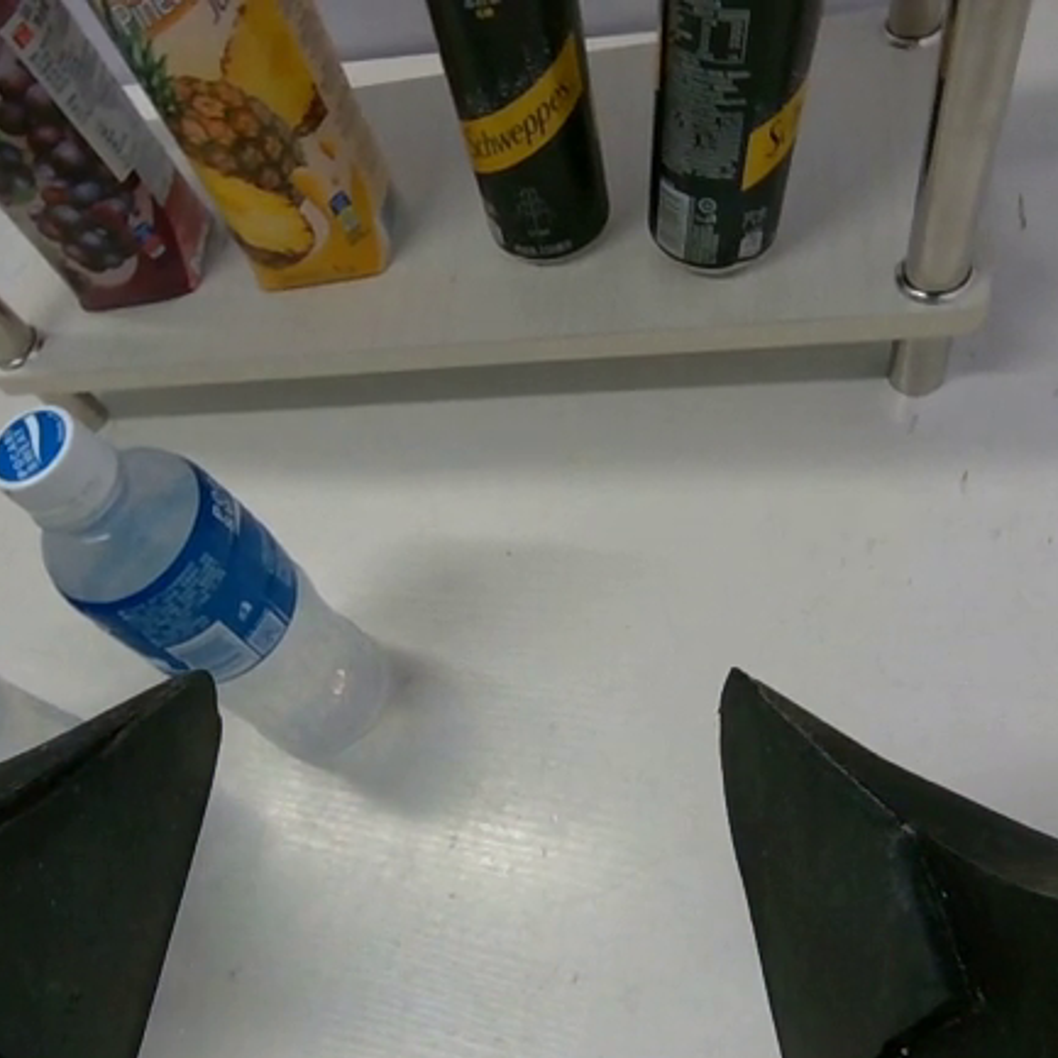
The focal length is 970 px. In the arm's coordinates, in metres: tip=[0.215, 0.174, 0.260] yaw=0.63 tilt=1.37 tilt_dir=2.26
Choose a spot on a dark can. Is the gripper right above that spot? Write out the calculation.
Dark can: pixel (731, 54)
Where the gripper would land: (675, 929)
Gap right in the image ≈ 0.061 m
Gap up in the image ≈ 0.256 m
Image right, in the arm's axes = (cos(yaw), sin(yaw)) = (cos(0.63), sin(0.63)) = (0.808, 0.589)
Image up, in the arm's axes = (-sin(yaw), cos(yaw)) = (-0.589, 0.808)
Move = gap right × image right + gap up × image up = 0.061 × (0.808, 0.589) + 0.256 × (-0.589, 0.808) = (-0.101, 0.243) m
Goal = tip + move = (0.215, 0.174) + (-0.101, 0.243) = (0.114, 0.417) m
Length of the move = √((-0.101)² + 0.243²) = 0.263 m
Lined up (within 0.02 m)? 0.263 ≥ 0.02, so no
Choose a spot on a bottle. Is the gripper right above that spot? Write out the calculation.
Bottle: pixel (150, 543)
Where the gripper would land: (675, 929)
Gap right in the image ≈ -0.134 m
Gap up in the image ≈ 0.095 m
Image right, in the arm's axes = (cos(yaw), sin(yaw)) = (cos(0.63), sin(0.63)) = (0.808, 0.589)
Image up, in the arm's axes = (-sin(yaw), cos(yaw)) = (-0.589, 0.808)
Move = gap right × image right + gap up × image up = -0.134 × (0.808, 0.589) + 0.095 × (-0.589, 0.808) = (-0.164, -0.002) m
Goal = tip + move = (0.215, 0.174) + (-0.164, -0.002) = (0.051, 0.172) m
Length of the move = √((-0.164)² + (-0.002)²) = 0.164 m
Lined up (within 0.02 m)? 0.164 ≥ 0.02, so no
